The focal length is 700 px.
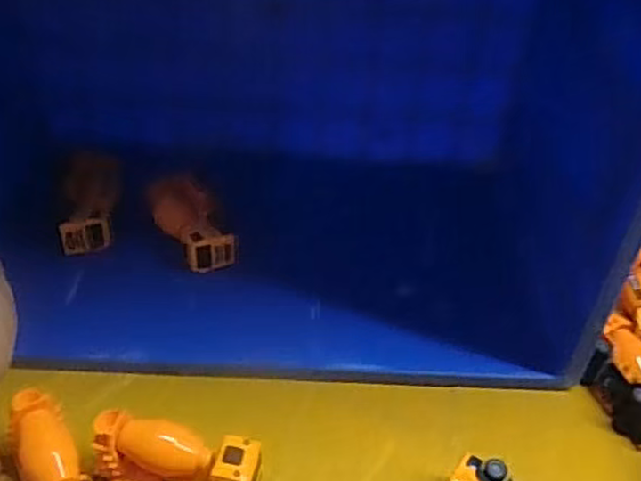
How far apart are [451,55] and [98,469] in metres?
0.466

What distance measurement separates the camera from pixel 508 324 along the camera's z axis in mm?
566

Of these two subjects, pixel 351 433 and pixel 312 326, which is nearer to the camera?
pixel 351 433

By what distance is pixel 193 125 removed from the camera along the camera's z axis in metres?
0.691

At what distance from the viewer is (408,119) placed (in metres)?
0.704

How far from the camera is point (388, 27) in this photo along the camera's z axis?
0.655 m

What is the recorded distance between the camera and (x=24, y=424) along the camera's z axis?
43.4 cm

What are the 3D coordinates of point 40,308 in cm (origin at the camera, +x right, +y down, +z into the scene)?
(-21.8, 5.3, 54.4)

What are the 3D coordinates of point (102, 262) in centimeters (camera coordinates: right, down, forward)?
(-18.5, 1.9, 59.6)

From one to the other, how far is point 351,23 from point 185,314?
309 mm

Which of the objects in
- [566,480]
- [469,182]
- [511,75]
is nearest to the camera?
[566,480]

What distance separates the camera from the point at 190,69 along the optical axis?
2.194 feet

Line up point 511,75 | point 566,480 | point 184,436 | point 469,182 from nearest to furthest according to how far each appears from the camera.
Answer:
point 184,436 < point 566,480 < point 511,75 < point 469,182

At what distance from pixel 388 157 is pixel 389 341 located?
22.9cm

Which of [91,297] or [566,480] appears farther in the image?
[91,297]

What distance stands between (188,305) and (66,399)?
12.7 cm

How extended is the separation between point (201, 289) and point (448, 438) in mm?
233

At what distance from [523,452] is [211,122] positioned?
41.5 cm

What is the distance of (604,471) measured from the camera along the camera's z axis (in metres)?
0.500

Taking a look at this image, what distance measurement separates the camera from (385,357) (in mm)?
563

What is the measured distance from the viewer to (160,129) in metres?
0.684

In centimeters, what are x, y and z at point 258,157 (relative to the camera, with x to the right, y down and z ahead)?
(-6.4, -8.6, 72.3)
